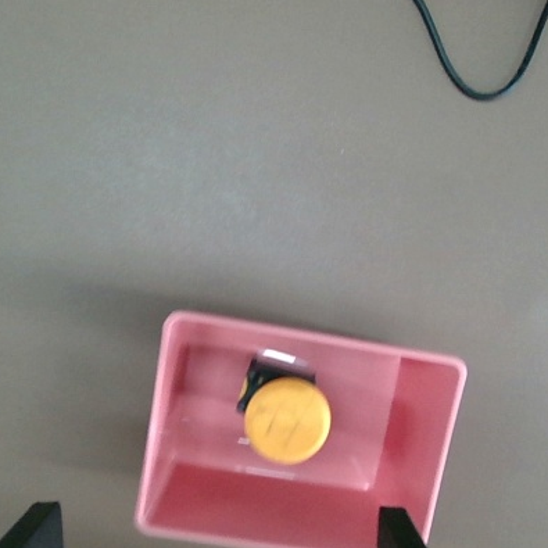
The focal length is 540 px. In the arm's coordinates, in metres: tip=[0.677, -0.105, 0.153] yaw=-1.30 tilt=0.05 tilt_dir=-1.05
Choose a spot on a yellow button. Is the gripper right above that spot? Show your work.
Yellow button: at (285, 421)
Where the gripper would land: (225, 399)
Error right in the image ≈ 0.026 m
Error up in the image ≈ 0.008 m, ignoring height (the point only appears below the landing spot because of the viewpoint)
Image right, in the arm's axes = (cos(yaw), sin(yaw)) = (cos(-1.30), sin(-1.30)) = (0.267, -0.964)
Image up, in the arm's axes = (-sin(yaw), cos(yaw)) = (0.964, 0.267)
Move = error right × image right + error up × image up = 0.026 × (0.267, -0.964) + 0.008 × (0.964, 0.267) = (0.015, -0.023) m
Target = tip + move = (0.677, -0.105) + (0.015, -0.023) = (0.692, -0.128) m
Distance to move = √(0.015² + (-0.023)²) = 0.027 m
Lined up (within 0.02 m)? 0.027 ≥ 0.02, so no
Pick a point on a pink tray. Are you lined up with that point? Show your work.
Pink tray: at (271, 500)
Where the gripper would land: (225, 399)
Error right in the image ≈ 0.025 m
Error up in the image ≈ -0.055 m
Image right, in the arm's axes = (cos(yaw), sin(yaw)) = (cos(-1.30), sin(-1.30)) = (0.267, -0.964)
Image up, in the arm's axes = (-sin(yaw), cos(yaw)) = (0.964, 0.267)
Move = error right × image right + error up × image up = 0.025 × (0.267, -0.964) + (-0.055) × (0.964, 0.267) = (-0.046, -0.039) m
Target = tip + move = (0.677, -0.105) + (-0.046, -0.039) = (0.631, -0.144) m
Distance to move = √((-0.046)² + (-0.039)²) = 0.060 m
Lined up (within 0.02 m)? 0.060 ≥ 0.02, so no
